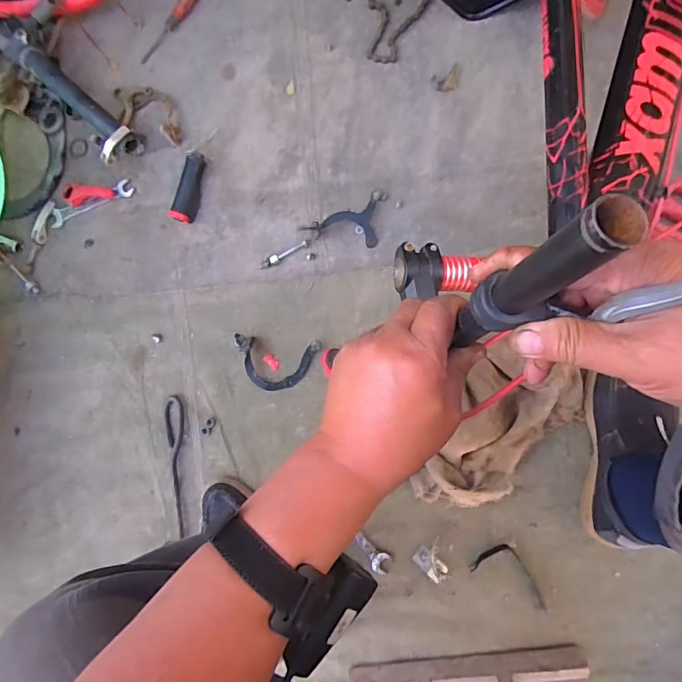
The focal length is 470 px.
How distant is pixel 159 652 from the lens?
0.755ft

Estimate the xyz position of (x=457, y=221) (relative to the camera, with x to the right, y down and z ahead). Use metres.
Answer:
(0.162, -0.166, 0.664)

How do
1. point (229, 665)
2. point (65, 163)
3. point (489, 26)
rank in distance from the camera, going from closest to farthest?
point (229, 665) → point (489, 26) → point (65, 163)

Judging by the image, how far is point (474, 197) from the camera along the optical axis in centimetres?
66.3

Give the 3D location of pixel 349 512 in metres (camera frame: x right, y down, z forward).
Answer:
(0.005, 0.100, 0.276)

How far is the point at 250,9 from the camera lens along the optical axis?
2.307ft

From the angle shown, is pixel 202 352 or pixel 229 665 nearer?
pixel 229 665

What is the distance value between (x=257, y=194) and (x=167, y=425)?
385 millimetres

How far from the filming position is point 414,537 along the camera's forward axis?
0.688 meters

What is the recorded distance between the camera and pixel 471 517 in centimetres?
67.9

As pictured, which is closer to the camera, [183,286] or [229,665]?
[229,665]

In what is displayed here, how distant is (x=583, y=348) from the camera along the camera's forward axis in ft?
0.773

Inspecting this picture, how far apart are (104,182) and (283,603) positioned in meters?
0.719

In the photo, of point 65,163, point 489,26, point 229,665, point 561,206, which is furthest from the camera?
point 65,163

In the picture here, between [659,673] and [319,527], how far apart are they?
64.5 cm

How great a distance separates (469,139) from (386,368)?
517mm

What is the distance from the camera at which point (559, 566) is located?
65.1 cm

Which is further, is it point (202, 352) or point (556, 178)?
point (202, 352)

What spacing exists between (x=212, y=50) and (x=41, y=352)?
54.4 cm

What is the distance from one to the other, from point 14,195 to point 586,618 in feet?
3.442

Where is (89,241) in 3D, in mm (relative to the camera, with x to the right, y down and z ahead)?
(-396, -157, 741)

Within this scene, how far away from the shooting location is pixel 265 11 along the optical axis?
701 mm

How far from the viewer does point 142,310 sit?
740mm
